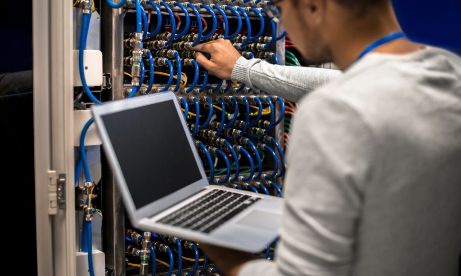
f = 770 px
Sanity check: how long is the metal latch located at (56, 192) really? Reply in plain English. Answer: Around 0.09 m, longest side.
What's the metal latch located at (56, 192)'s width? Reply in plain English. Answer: Maybe 0.03 m.
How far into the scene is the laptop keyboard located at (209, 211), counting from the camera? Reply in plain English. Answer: Maybe 1.39 m.
